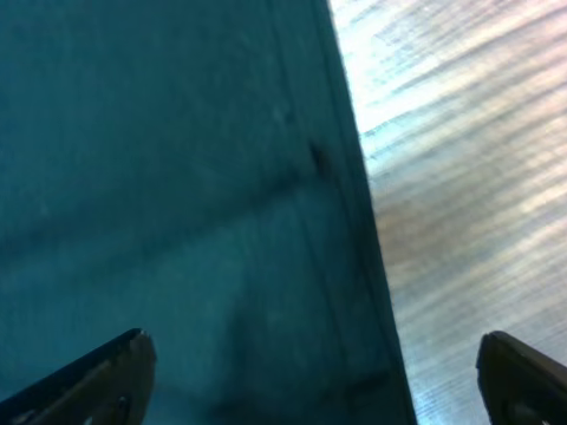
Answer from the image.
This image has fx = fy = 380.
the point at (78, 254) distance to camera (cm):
18
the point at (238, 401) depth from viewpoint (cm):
17
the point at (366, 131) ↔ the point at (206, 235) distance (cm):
8
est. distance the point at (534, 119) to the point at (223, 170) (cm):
13
